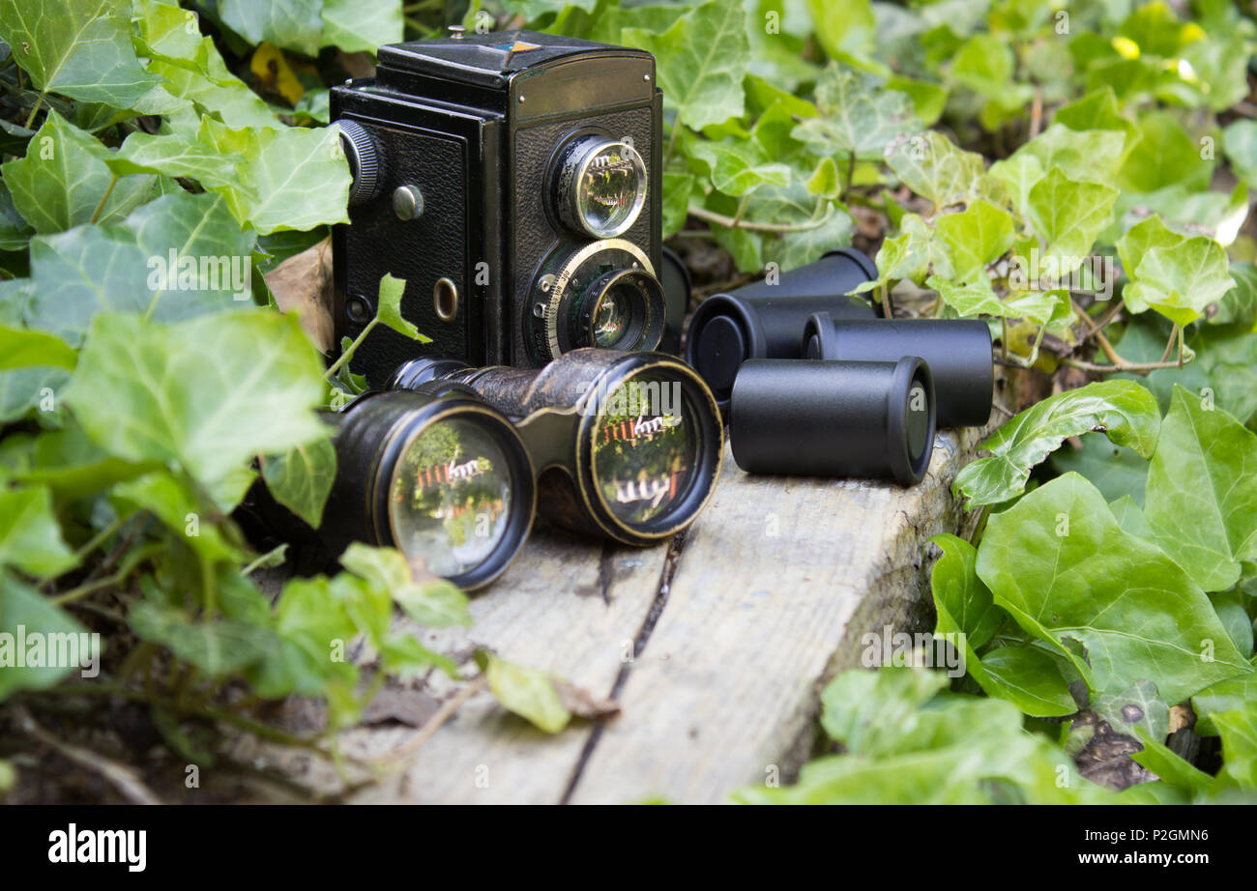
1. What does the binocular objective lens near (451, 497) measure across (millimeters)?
44 mm
